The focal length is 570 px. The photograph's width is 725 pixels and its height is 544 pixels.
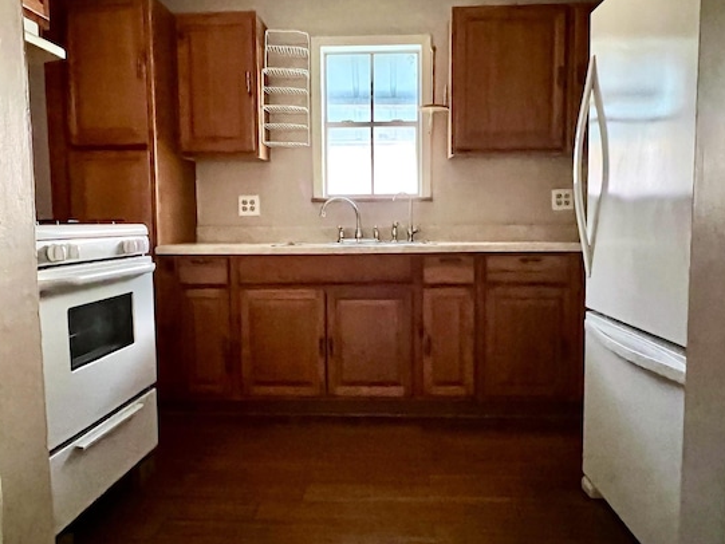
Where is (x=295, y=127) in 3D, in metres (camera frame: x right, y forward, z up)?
(-0.38, 3.28, 0.82)

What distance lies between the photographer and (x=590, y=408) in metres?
1.98

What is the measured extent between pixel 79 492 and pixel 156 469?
25.4 inches

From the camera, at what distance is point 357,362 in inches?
112

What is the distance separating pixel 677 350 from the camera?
4.49 ft

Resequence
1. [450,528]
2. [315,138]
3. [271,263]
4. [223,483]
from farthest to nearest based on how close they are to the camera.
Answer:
[315,138], [271,263], [223,483], [450,528]

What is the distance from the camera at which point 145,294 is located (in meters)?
2.19

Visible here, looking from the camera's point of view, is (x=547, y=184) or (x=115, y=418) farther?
(x=547, y=184)

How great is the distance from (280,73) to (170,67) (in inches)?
23.0

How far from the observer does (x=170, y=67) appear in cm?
303

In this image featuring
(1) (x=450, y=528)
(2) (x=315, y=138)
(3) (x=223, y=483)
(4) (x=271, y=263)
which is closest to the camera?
(1) (x=450, y=528)

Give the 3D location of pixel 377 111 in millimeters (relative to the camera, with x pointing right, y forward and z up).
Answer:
(87, 3351, 939)

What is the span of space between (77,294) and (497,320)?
185 centimetres

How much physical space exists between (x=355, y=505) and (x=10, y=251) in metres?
1.56

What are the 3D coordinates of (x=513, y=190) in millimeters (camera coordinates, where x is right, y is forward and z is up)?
(873, 3280, 468)

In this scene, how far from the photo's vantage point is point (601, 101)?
1.80 m

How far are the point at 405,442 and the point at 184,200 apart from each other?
5.89 ft

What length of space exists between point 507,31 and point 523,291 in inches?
52.8

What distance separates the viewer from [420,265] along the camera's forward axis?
9.16ft

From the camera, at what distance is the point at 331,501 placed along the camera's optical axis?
2.02 meters

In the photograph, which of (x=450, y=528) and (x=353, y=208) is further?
(x=353, y=208)

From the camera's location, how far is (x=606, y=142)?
1759mm

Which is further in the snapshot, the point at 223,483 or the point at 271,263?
the point at 271,263
